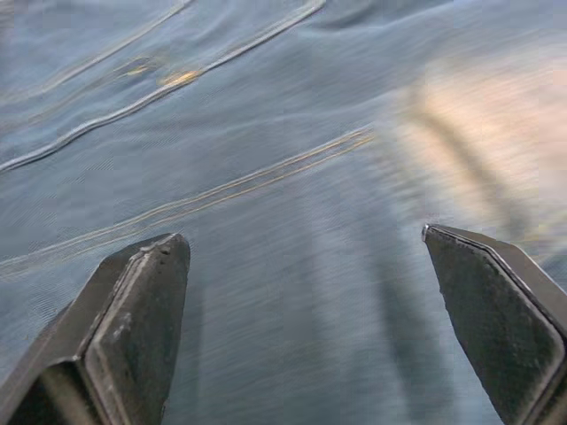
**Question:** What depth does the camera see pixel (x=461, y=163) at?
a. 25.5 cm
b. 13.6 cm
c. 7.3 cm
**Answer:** b. 13.6 cm

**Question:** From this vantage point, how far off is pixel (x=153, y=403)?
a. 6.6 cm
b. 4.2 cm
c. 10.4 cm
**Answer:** a. 6.6 cm

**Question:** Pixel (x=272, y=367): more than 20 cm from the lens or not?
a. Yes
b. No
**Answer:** b. No

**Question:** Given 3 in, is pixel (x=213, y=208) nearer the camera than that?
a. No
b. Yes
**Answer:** a. No

